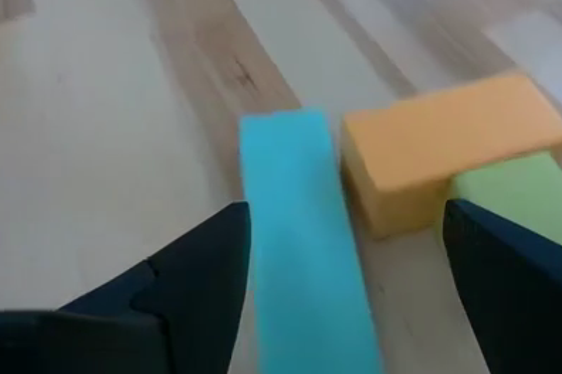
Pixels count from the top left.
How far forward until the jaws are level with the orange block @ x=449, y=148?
2.2 centimeters.

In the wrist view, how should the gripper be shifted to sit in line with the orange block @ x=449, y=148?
3.0 centimeters to the right, 1.1 centimeters up.

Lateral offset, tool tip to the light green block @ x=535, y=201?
4.8 centimeters to the right.

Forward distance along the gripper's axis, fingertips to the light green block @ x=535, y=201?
0.7 centimeters.

